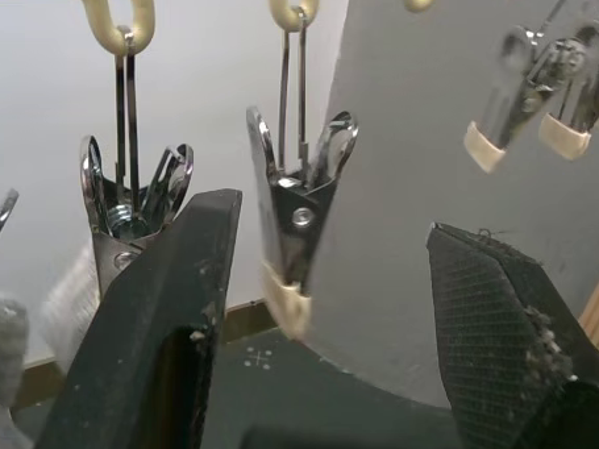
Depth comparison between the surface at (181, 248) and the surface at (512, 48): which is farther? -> the surface at (512, 48)
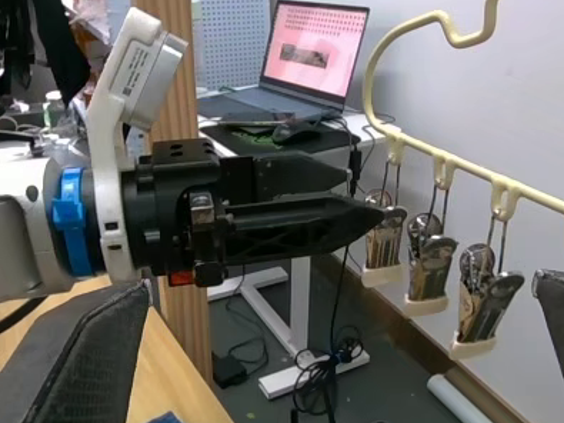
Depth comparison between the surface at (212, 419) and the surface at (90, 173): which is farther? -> the surface at (212, 419)
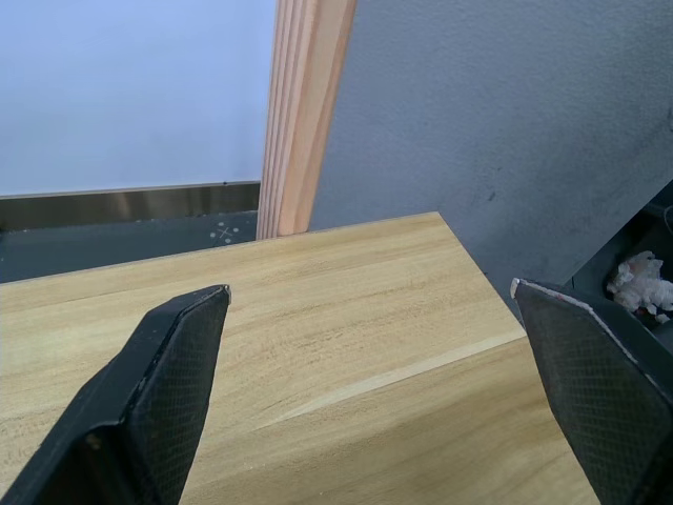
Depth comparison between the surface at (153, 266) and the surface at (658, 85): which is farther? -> the surface at (658, 85)
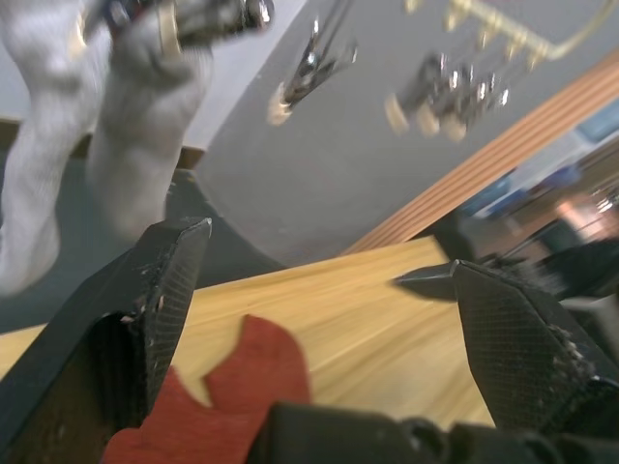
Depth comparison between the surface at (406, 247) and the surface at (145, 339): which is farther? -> the surface at (406, 247)
